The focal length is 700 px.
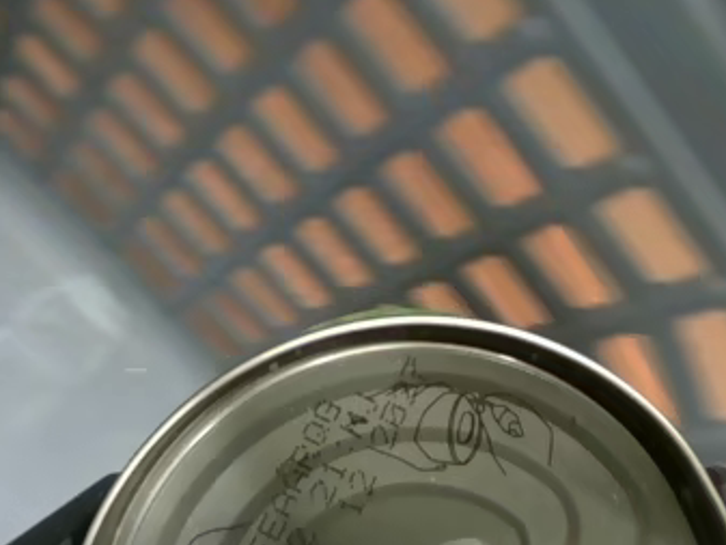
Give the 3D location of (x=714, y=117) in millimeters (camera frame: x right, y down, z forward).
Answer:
(71, -31, 135)

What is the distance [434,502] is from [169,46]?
167mm

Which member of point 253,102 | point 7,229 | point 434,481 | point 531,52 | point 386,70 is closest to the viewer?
point 434,481

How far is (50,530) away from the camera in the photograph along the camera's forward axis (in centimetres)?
7.9

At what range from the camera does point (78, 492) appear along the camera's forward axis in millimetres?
268

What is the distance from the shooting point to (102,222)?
27.8 centimetres

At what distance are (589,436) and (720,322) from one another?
3.59 inches

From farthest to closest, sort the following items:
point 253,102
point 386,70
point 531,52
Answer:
point 253,102, point 386,70, point 531,52

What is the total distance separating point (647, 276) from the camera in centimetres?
16.2

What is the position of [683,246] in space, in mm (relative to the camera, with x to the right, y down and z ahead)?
(73, -6, 153)

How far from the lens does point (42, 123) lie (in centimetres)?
26.4

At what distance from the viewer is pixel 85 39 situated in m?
0.223

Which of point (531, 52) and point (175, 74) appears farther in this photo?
point (175, 74)

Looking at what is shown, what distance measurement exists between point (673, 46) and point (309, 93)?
3.69 inches

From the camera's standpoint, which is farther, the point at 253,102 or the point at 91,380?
the point at 91,380

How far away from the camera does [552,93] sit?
5.92 inches

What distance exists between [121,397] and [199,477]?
21.5cm

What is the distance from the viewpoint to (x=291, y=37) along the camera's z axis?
180 mm

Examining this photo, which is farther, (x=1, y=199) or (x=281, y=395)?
(x=1, y=199)

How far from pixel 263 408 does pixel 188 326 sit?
0.210m

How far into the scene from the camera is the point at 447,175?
7.00 inches

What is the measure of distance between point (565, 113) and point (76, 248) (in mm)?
209

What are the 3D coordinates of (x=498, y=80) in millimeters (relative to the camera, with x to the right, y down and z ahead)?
(31, -43, 156)
